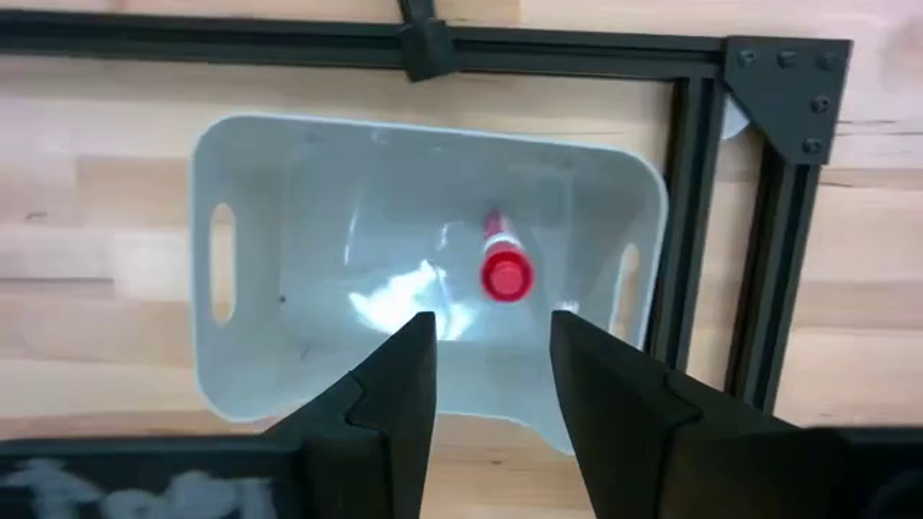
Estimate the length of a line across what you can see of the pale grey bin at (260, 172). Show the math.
True span ≈ 19.8 cm
Edge pixels: (190, 259), (648, 305)
Apparent span = √((648 − 190)² + (305 − 259)²) = 460 px
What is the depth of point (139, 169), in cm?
27.3
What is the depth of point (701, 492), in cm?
5.3
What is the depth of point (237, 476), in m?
0.036
